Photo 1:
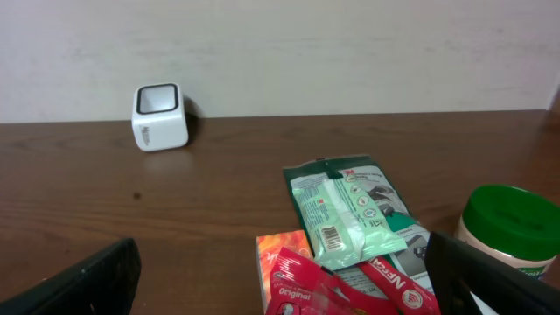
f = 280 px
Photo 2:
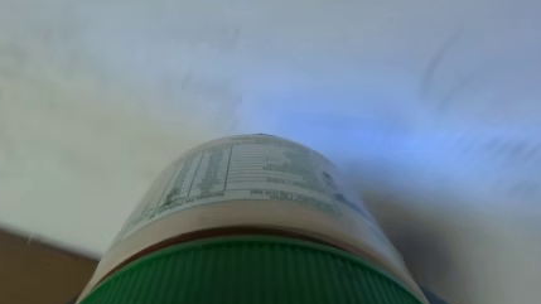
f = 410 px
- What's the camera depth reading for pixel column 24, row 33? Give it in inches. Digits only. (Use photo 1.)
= 21.6
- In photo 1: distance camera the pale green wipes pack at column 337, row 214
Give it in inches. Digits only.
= 11.4
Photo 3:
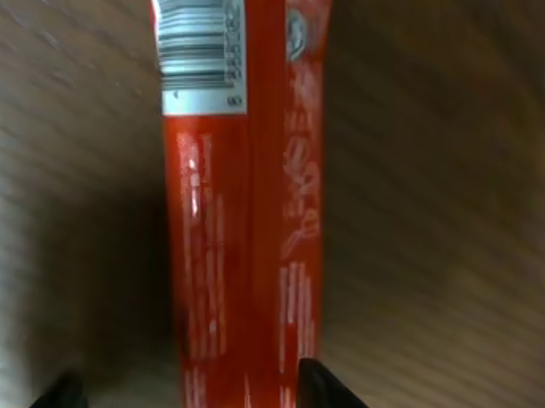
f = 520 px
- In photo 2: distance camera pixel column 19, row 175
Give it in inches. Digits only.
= 8.2
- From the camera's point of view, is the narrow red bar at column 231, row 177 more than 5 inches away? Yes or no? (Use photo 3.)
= No
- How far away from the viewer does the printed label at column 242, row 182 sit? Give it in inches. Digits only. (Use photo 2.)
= 3.4
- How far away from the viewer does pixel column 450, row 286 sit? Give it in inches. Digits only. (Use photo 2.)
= 7.2
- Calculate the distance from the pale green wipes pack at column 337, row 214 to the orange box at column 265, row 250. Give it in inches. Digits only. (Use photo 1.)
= 3.2
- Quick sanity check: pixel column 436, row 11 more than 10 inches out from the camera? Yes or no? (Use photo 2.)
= No
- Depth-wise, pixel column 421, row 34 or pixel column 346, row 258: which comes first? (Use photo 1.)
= pixel column 346, row 258
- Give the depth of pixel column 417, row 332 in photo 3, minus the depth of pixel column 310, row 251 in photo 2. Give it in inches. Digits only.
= 2.2
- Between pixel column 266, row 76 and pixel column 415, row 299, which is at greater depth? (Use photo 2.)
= pixel column 266, row 76
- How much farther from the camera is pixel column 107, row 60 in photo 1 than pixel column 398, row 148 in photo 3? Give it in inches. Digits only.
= 18.1
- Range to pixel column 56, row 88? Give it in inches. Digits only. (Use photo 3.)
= 3.3
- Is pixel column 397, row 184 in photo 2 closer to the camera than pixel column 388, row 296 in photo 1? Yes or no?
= Yes
